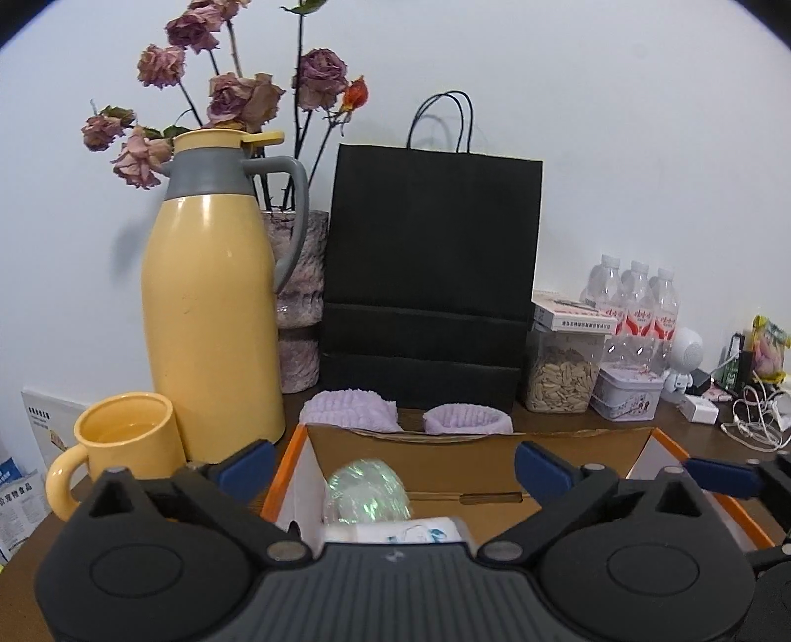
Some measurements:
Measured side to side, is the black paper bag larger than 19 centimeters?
Yes.
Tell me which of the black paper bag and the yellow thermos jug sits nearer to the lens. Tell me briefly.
That's the yellow thermos jug.
